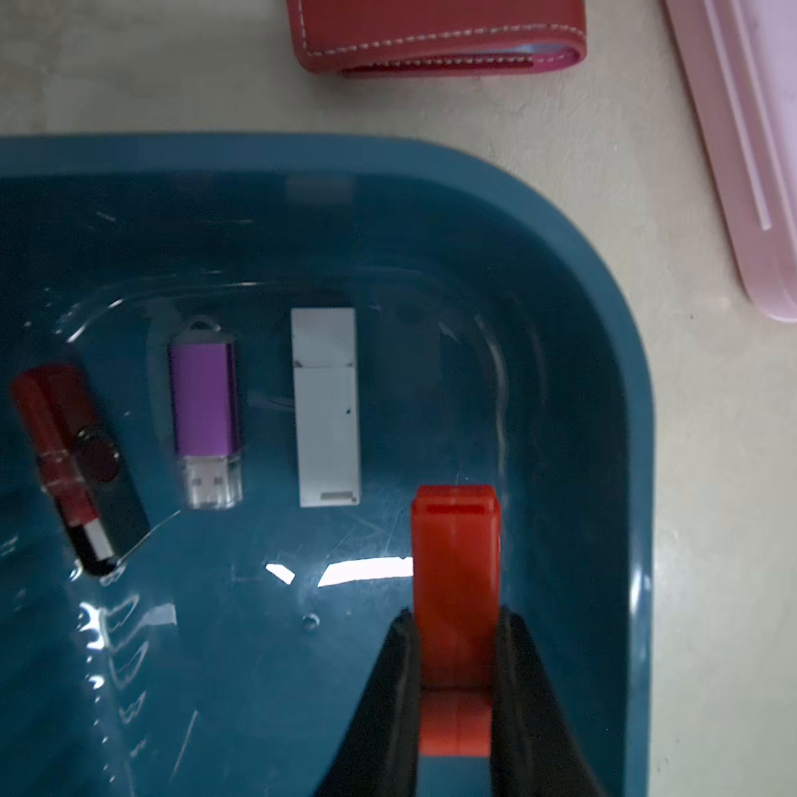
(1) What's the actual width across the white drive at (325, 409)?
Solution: Approximately 0.018 meters
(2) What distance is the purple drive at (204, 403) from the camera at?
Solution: Approximately 0.129 meters
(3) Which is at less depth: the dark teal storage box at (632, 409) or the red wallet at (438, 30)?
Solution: The dark teal storage box
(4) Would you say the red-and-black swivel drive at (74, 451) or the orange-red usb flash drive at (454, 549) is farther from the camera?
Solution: The red-and-black swivel drive
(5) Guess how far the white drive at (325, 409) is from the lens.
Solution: Approximately 0.134 meters
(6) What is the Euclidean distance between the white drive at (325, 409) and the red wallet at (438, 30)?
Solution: Approximately 0.098 meters
